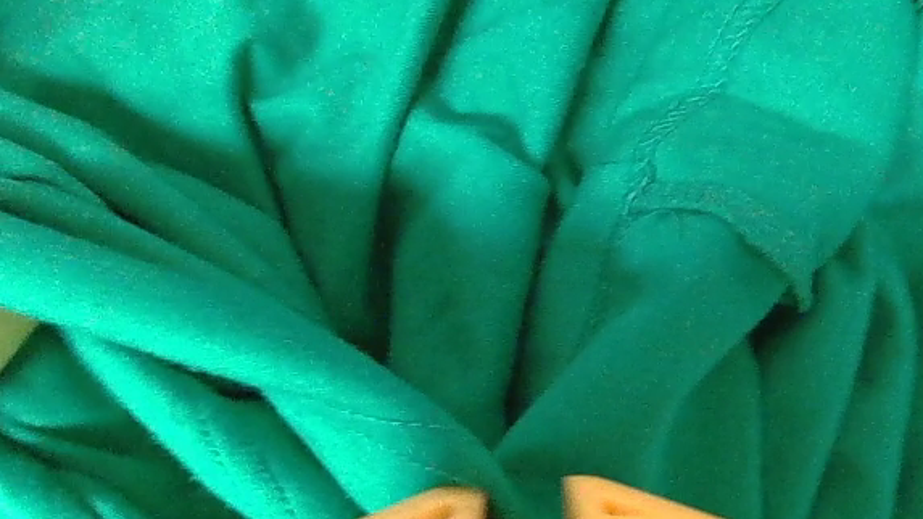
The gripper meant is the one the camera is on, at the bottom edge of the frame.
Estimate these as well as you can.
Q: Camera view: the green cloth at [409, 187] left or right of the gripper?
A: left
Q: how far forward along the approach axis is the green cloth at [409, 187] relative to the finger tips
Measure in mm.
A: 65 mm
